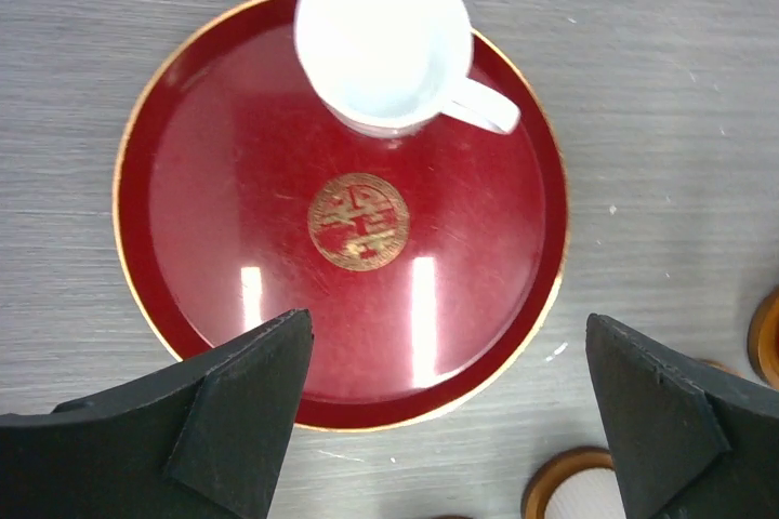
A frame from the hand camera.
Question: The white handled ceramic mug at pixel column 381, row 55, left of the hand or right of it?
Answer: left

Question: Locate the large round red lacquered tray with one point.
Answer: column 213, row 195

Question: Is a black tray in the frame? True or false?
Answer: false

